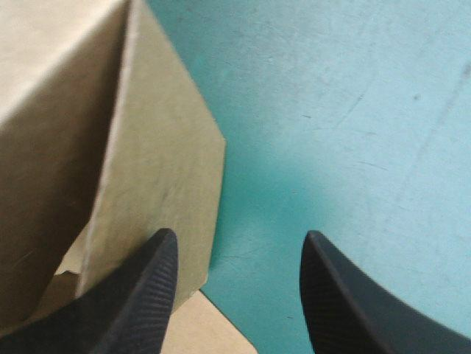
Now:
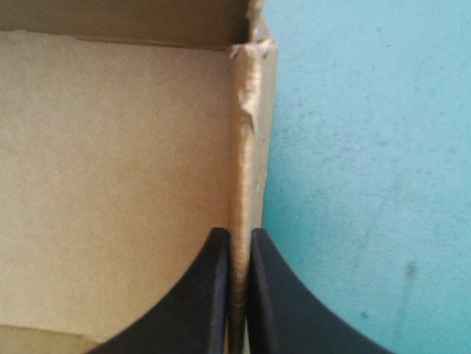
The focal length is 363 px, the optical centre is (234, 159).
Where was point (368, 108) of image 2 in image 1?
out of view
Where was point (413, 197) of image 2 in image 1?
out of view
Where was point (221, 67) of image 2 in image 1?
out of view
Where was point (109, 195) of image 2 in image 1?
out of view
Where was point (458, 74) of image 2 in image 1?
out of view
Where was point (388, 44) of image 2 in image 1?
out of view
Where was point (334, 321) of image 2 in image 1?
on the gripper
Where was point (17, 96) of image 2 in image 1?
out of view
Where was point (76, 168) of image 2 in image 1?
out of view
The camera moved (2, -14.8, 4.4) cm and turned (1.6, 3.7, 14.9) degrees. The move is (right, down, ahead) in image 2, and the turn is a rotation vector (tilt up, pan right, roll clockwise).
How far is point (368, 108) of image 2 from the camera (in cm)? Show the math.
In image 1: out of view, so can't triangulate
Estimated depth ~ 21.2 cm
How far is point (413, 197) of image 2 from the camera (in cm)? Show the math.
In image 1: out of view, so can't triangulate
Estimated depth ~ 21.0 cm
